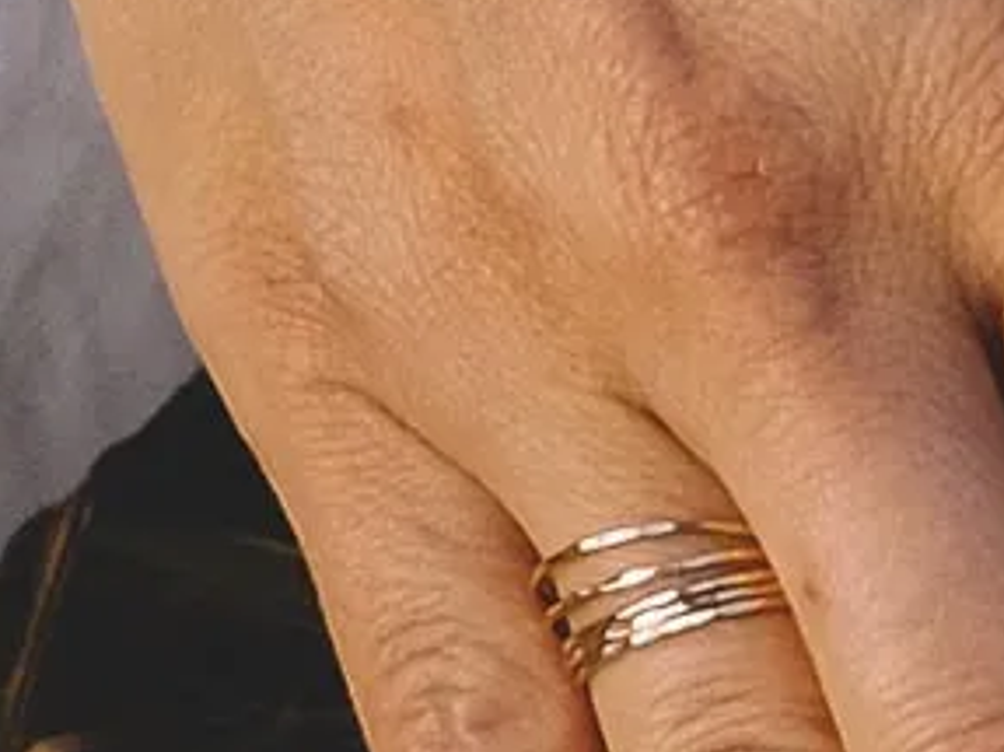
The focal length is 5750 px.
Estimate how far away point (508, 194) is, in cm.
40.4
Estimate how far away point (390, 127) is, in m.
0.409
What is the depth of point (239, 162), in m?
0.416
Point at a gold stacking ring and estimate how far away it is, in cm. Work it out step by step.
Position in the image: (652, 589)
Opposite edges: (540, 606), (771, 564)
Span in the image = sqrt((771 - 540)^2 + (606 - 564)^2) = 235 px
True span ≈ 1.6 cm
Depth = focal length * true span / span in the image = 5750 * 1.6 / 235 = 39.1 cm
